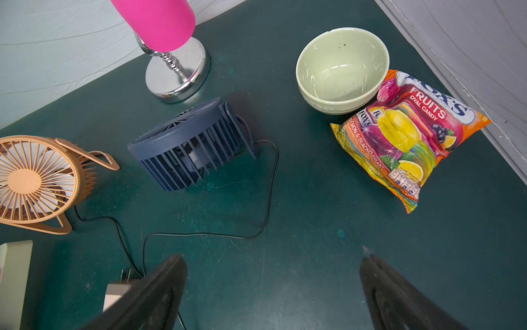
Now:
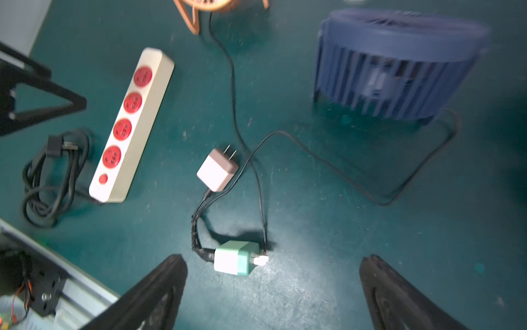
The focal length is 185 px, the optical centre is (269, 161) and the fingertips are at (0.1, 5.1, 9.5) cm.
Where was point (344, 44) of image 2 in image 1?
[150, 156]
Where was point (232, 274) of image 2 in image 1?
out of view
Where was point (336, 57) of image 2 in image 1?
[153, 165]
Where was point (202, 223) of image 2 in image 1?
out of view
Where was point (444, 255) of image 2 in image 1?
[317, 241]
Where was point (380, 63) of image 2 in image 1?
[181, 149]
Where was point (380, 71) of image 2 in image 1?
[187, 152]
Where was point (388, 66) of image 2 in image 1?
[189, 146]
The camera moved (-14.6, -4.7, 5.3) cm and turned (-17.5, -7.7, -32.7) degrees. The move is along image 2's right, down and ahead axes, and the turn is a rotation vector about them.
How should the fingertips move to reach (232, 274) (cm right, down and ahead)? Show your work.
Same point in image 1: out of view, so can't triangulate
Estimated depth ≈ 26.0 cm
Right of the camera ≈ -5.3 cm
Down from the camera ≈ 14.9 cm
From the fingertips = (right, down, depth) − fingertips = (-5.3, 14.9, 26.0) − (0.1, 5.1, 9.5) = (-5.4, 9.8, 16.5) cm
Between the fingers? no
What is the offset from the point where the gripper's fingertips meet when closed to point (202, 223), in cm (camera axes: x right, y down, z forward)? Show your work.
Same point in image 1: out of view, so can't triangulate
Estimated depth ≈ 28.3 cm
Right of the camera ≈ -10.3 cm
Down from the camera ≈ 8.9 cm
From the fingertips = (right, down, depth) − fingertips = (-10.3, 8.9, 28.3) − (0.1, 5.1, 9.5) = (-10.4, 3.8, 18.8) cm
Between the fingers? no
